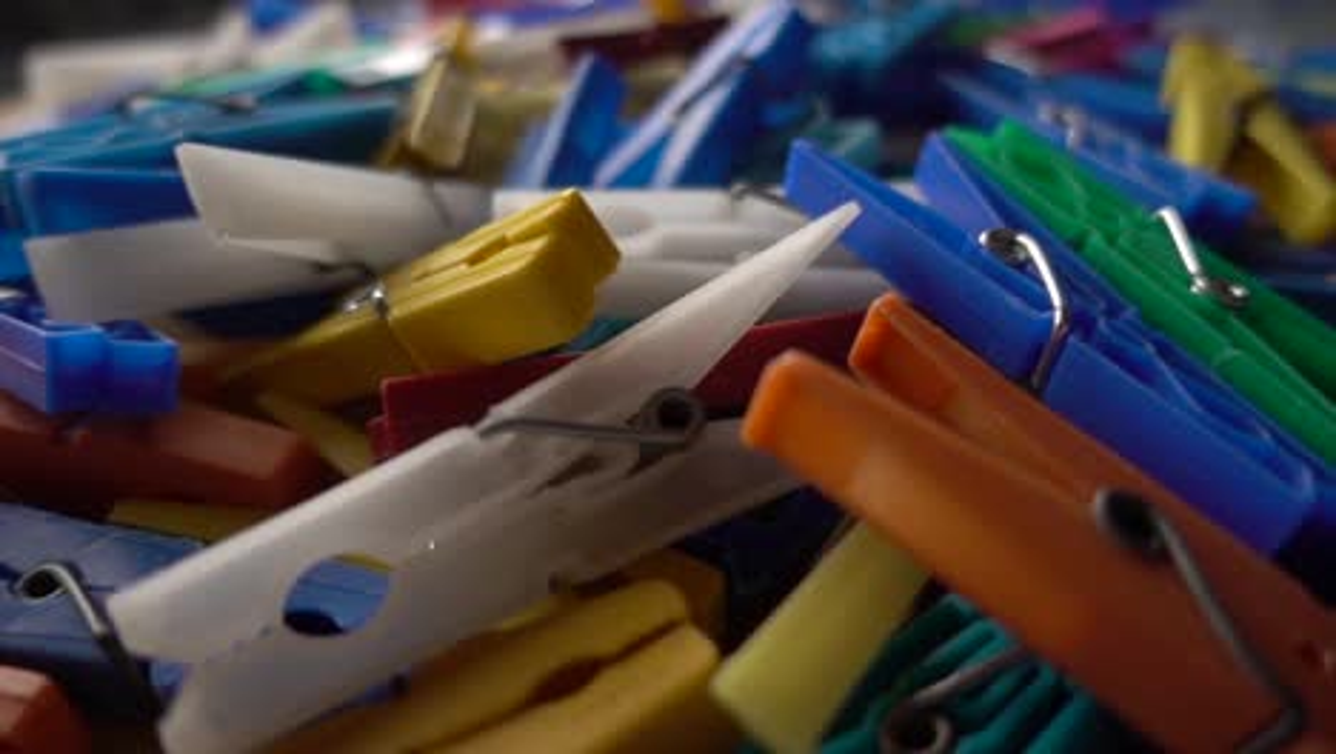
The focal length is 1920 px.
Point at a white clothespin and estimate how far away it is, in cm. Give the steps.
Pixel: (255, 235)
Opposite edges: (38, 275), (489, 195)
Size in pixels = sqrt((489 - 38)^2 + (275 - 195)^2) = 458 px
Actual size: about 5.2 cm
Depth = focal length * actual size / size in pixels = 1920 * 5.2 / 458 = 21.8 cm
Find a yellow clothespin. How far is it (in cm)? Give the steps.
Pixel: (452, 307)
Opposite edges: (229, 386), (612, 241)
Size in pixels = sqrt((612 - 229)^2 + (386 - 241)^2) = 410 px
Actual size: about 4.1 cm
Depth = focal length * actual size / size in pixels = 1920 * 4.1 / 410 = 19.2 cm
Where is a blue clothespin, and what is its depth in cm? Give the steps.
Pixel: (1111, 155)
Opposite edges: (943, 75), (1248, 218)
Size in pixels = sqrt((1248 - 943)^2 + (218 - 75)^2) = 337 px
Actual size: about 4.5 cm
Depth = focal length * actual size / size in pixels = 1920 * 4.5 / 337 = 25.6 cm
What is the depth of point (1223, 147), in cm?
27.2
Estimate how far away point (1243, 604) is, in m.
0.165
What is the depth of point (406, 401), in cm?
19.0
